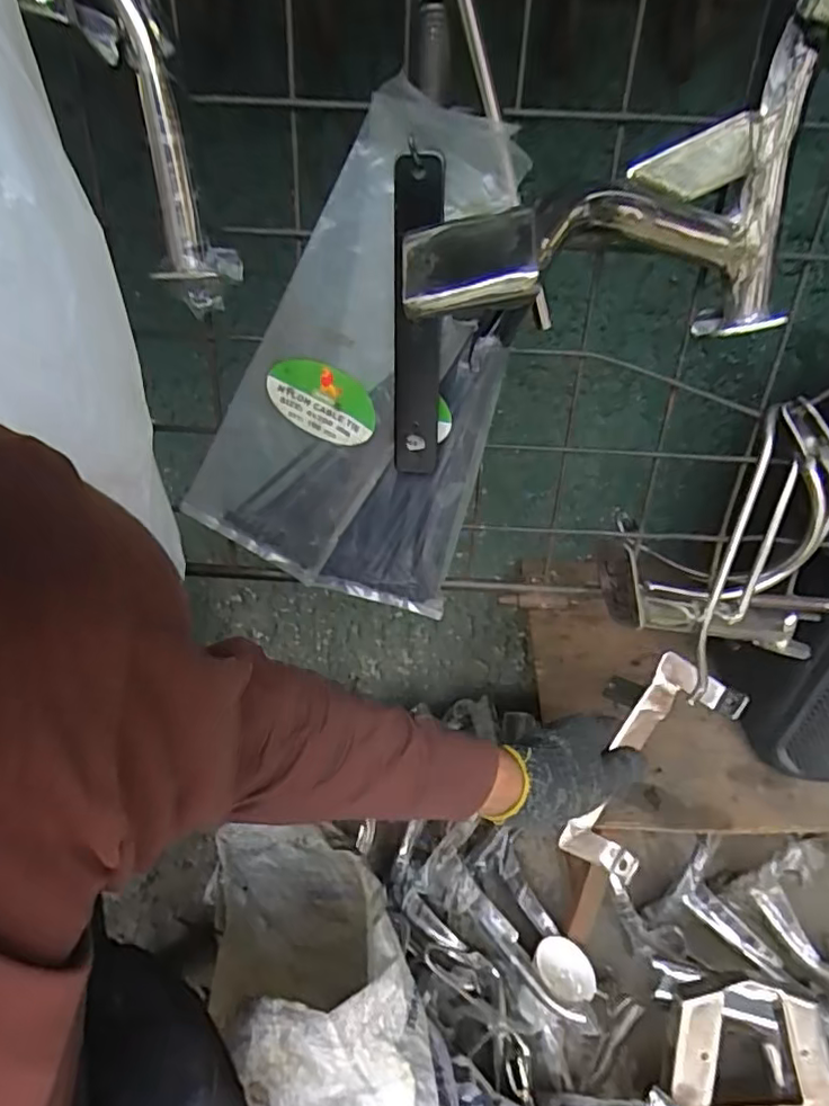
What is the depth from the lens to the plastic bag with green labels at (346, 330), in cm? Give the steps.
Edge pixels: (491, 126), (284, 571)
Real size parallel to the image plane ≈ 28.5 cm
Size in pixels = √((491 − 284)² + (571 − 126)²) = 491 px
Focal length ≈ 650 px
Depth = focal length × real size / size in pixels = 650 × 28.5 / 491 = 37.7 cm
